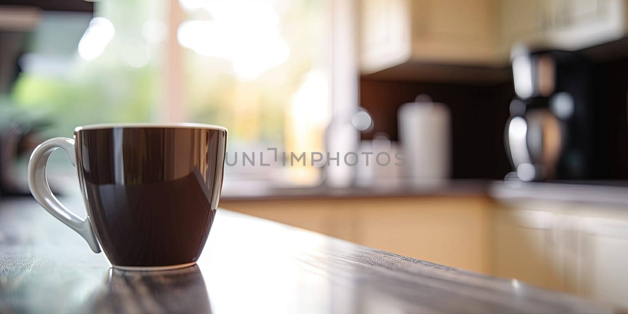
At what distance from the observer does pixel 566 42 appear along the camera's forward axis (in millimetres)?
2523

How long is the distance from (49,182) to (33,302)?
156cm

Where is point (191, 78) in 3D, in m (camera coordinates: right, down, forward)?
(-0.61, -0.39, 2.88)

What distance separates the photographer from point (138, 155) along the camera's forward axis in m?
0.38

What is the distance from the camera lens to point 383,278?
32 cm

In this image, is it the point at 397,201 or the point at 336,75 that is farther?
the point at 336,75

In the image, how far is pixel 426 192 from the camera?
96.5 inches

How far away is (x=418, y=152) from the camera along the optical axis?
114 inches

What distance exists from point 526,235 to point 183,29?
6.05ft

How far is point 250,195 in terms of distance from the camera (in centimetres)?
220

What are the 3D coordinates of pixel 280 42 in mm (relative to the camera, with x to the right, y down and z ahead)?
(-178, -606, 3082)

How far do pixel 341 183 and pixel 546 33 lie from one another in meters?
1.19

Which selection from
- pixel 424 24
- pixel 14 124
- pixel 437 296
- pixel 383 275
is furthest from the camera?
pixel 424 24

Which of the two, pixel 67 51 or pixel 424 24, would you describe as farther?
pixel 424 24

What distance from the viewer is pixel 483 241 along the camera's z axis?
2568 millimetres

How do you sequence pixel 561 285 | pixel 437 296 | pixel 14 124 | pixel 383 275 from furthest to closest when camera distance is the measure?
pixel 561 285
pixel 14 124
pixel 383 275
pixel 437 296

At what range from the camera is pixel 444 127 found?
117 inches

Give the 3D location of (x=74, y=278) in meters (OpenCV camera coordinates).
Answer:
(-0.14, 0.07, 0.34)

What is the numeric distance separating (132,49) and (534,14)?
6.28 ft

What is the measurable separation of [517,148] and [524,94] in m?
0.24

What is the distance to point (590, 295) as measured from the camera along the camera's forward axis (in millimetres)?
2041

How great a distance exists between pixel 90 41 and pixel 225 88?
67 centimetres
